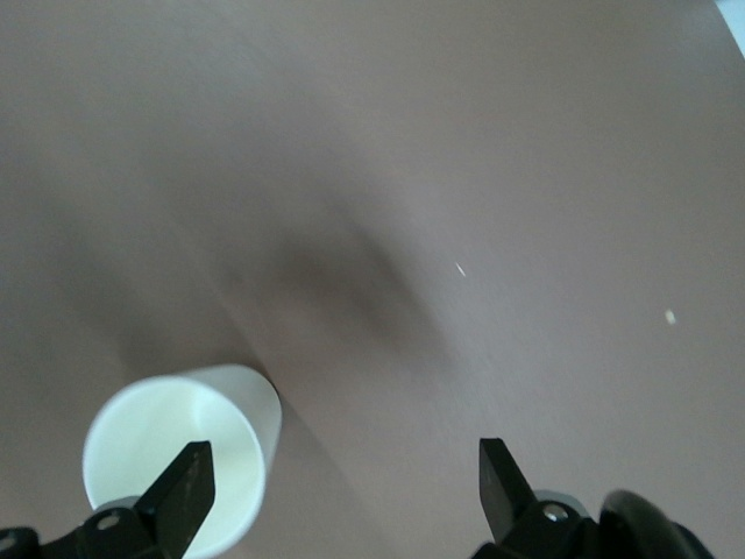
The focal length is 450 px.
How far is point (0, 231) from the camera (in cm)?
26.1
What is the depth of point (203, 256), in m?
0.261
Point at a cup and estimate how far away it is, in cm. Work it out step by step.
Position in the image: (125, 439)
Opposite edges: (89, 430), (267, 476)
Size in the image = sqrt((267 - 89)**2 + (476 - 430)**2) = 184 px
Physical size ~ 7.5 cm
Depth = focal length * physical size / size in the image = 450 * 7.5 / 184 = 18.3 cm
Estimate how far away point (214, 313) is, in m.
0.261
